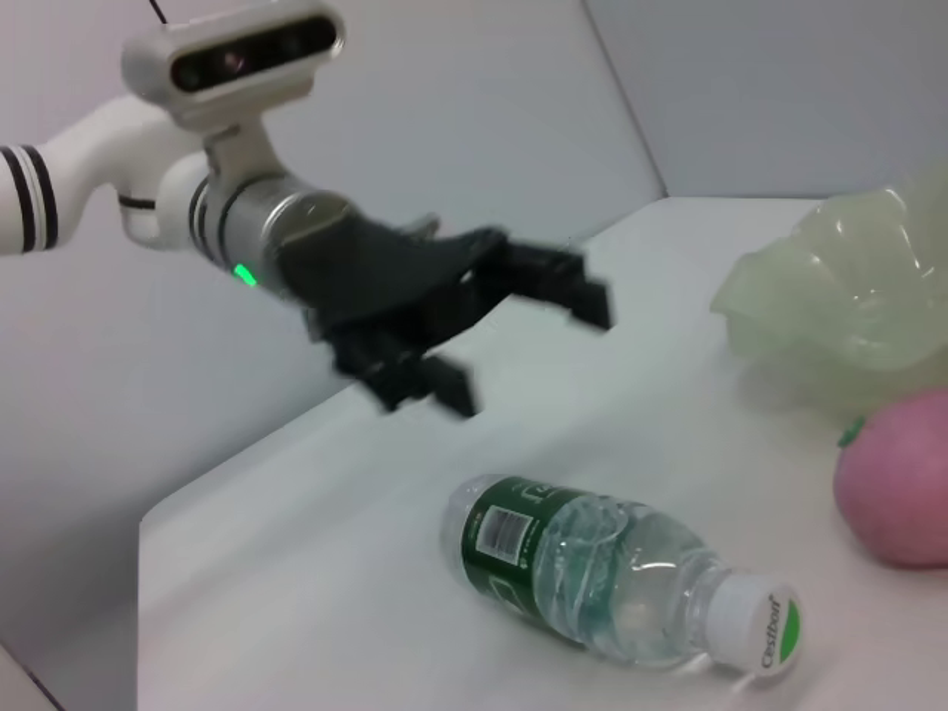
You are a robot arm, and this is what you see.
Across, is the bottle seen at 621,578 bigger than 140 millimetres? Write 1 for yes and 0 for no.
0
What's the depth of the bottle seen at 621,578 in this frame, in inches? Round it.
13 inches
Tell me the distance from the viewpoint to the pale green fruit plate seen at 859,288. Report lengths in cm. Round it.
52 centimetres
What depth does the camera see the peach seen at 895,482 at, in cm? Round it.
32 centimetres
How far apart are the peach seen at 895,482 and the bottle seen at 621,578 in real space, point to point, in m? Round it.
0.10 metres
